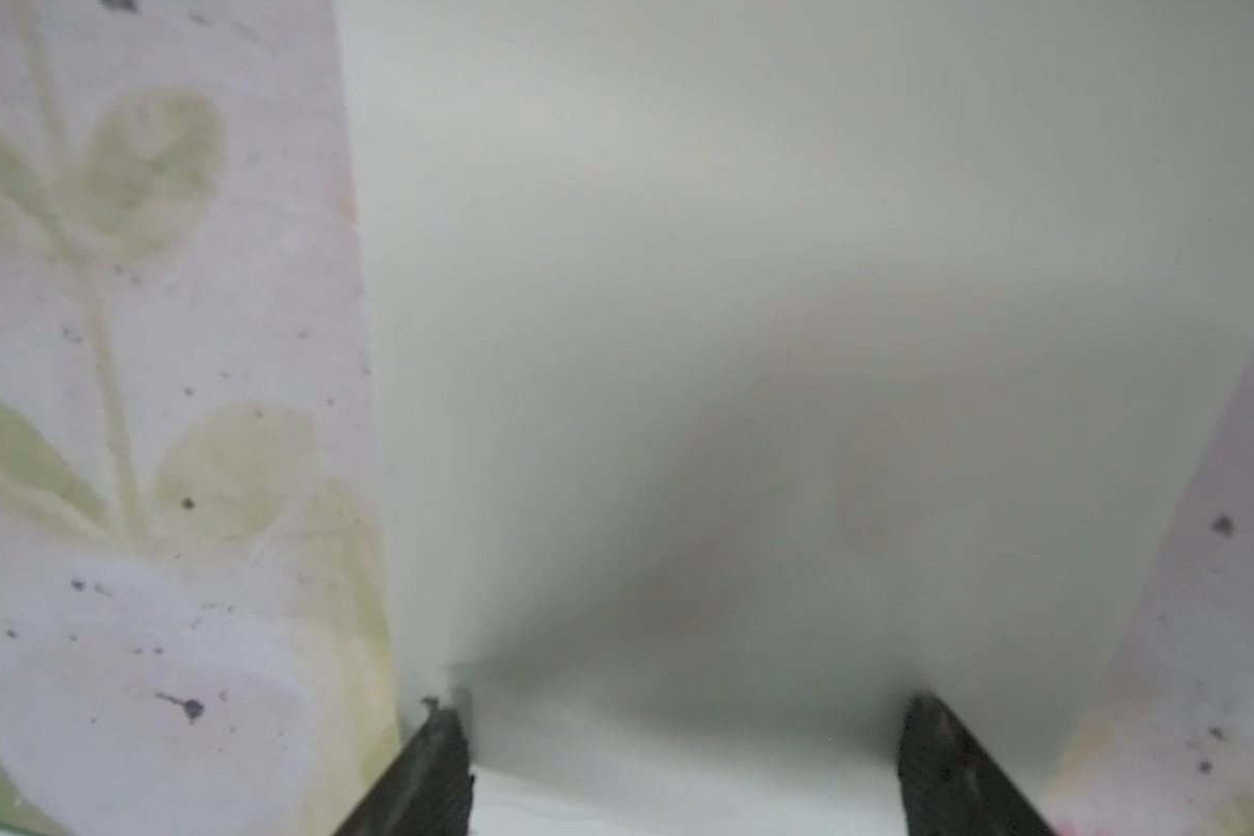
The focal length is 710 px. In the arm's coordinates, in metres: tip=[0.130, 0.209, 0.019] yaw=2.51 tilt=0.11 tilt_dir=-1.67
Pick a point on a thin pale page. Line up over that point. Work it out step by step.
Thin pale page: at (843, 187)
Where the gripper would land: (684, 685)
Error right in the picture ≈ 0.017 m
Error up in the picture ≈ 0.068 m
Picture right, in the arm's axes = (cos(yaw), sin(yaw)) = (cos(2.51), sin(2.51)) = (-0.807, 0.590)
Picture up, in the arm's axes = (-sin(yaw), cos(yaw)) = (-0.590, -0.807)
Move = error right · picture right + error up · picture up = 0.017 · (-0.807, 0.590) + 0.068 · (-0.590, -0.807) = (-0.054, -0.045) m
Target = tip + move = (0.130, 0.209) + (-0.054, -0.045) = (0.076, 0.164) m
Length of the move = √((-0.054)² + (-0.045)²) = 0.070 m
Already lined up (within 0.02 m)? 0.070 ≥ 0.02, so no
